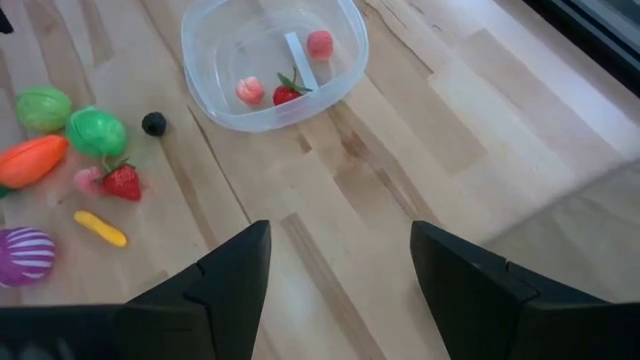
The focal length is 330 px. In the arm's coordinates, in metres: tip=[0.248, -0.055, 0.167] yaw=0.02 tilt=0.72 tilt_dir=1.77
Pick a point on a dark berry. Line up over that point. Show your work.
Dark berry: at (153, 122)
Going straight down, the gripper lands at: (363, 273)
Error right in the picture: about -0.206 m
Error up in the picture: about 0.148 m
Picture right, in the arm's axes = (cos(yaw), sin(yaw)) = (cos(0.02), sin(0.02)) = (1.000, 0.020)
Picture up, in the arm's axes = (-sin(yaw), cos(yaw)) = (-0.020, 1.000)
Move = error right * picture right + error up * picture up = -0.206 * (1.000, 0.020) + 0.148 * (-0.020, 1.000) = (-0.209, 0.144) m
Target = tip + move = (0.248, -0.055) + (-0.209, 0.144) = (0.039, 0.089) m
Length of the move = sqrt((-0.209)^2 + 0.144^2) = 0.254 m
Lined up before moving (within 0.02 m)? 0.254 >= 0.02, so no
